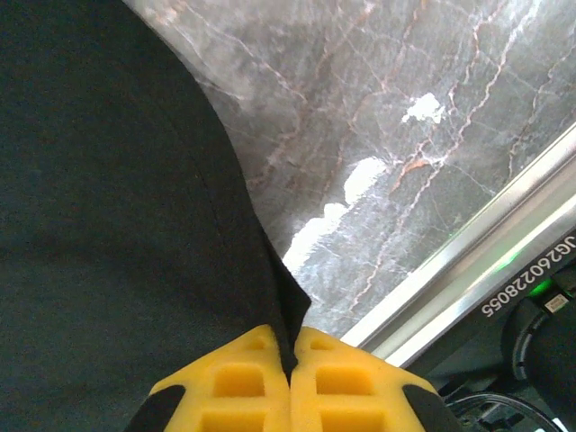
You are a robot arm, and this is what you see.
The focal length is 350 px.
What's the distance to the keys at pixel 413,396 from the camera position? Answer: No keys in view, so I can't say.
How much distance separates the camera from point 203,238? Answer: 127 millimetres
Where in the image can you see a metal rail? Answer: 468,261
